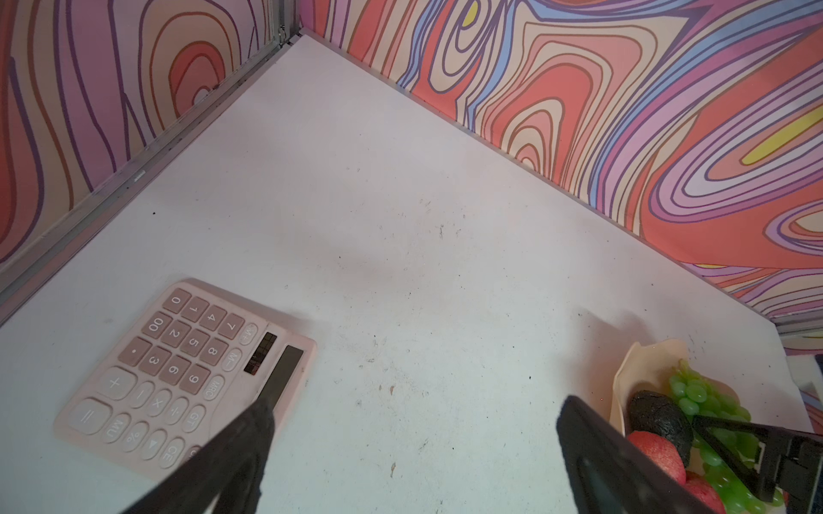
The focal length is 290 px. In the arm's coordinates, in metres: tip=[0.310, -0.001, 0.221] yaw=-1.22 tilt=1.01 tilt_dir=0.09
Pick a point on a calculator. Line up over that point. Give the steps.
Calculator: at (178, 369)
Where the gripper would land: (325, 419)
Gap right in the image ≈ -0.120 m
Gap up in the image ≈ 0.035 m
Image right, in the arm's axes = (cos(yaw), sin(yaw)) = (cos(-1.22), sin(-1.22)) = (0.344, -0.939)
Image up, in the arm's axes = (-sin(yaw), cos(yaw)) = (0.939, 0.344)
Move = gap right * image right + gap up * image up = -0.120 * (0.344, -0.939) + 0.035 * (0.939, 0.344) = (-0.008, 0.125) m
New position = tip + move = (0.310, -0.001) + (-0.008, 0.125) = (0.302, 0.124) m
Distance to move = sqrt((-0.008)^2 + 0.125^2) = 0.125 m
Lined up already (within 0.02 m)? 0.125 >= 0.02, so no
